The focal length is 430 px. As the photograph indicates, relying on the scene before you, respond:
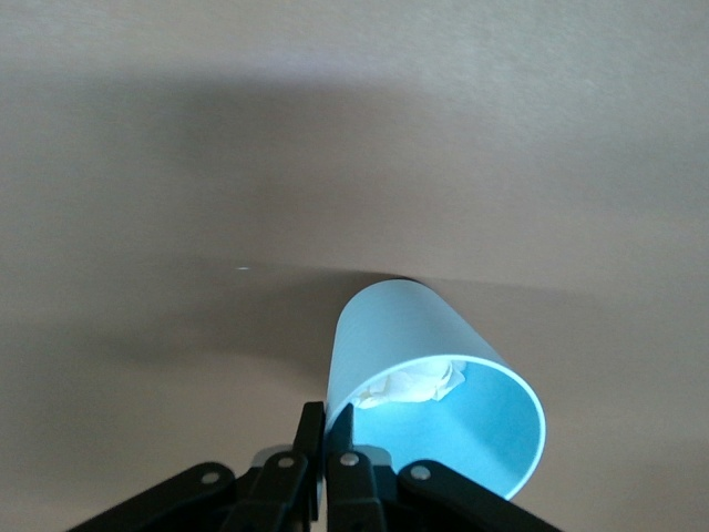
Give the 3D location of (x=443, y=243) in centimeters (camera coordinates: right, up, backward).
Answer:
(4.0, 1.1, -19.7)

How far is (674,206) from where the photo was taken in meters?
0.187

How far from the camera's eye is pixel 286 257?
203 millimetres

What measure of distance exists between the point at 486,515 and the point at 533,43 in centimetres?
16.2

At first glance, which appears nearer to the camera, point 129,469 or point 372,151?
point 372,151

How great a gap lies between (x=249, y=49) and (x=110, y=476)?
263 mm

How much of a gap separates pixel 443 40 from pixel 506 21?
2.4 cm

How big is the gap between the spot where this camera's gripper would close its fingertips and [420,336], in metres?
0.052

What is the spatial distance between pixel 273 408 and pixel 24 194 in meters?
0.160

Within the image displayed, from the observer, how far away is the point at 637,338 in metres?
0.214

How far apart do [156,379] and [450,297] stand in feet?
0.539

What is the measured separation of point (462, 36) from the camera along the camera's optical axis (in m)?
0.163

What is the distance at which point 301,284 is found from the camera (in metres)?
0.208

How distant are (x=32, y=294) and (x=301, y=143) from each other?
16.0 centimetres

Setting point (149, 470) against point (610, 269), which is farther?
point (149, 470)

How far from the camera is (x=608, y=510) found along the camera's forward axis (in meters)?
0.263

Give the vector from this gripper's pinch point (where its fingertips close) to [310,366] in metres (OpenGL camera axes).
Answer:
(-0.014, 0.008, -0.063)

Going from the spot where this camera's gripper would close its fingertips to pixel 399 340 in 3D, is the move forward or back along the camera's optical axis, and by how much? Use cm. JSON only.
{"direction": "back", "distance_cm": 1.8}

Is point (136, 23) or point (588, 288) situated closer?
point (136, 23)

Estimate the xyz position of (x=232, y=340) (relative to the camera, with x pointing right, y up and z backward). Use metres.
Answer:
(-0.065, -0.038, -0.222)

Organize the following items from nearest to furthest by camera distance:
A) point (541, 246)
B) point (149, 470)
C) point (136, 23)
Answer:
point (136, 23)
point (541, 246)
point (149, 470)

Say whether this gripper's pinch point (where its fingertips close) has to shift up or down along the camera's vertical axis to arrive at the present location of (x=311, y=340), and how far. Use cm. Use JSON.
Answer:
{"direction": "up", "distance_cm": 2.2}

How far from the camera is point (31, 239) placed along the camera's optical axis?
8.01 inches

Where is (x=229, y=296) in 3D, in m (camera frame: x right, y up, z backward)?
(-0.063, -0.014, -0.212)

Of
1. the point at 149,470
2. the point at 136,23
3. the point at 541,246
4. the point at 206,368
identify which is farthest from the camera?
the point at 149,470

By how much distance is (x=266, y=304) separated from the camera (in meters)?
0.213

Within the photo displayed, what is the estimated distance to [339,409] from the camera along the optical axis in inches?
5.37
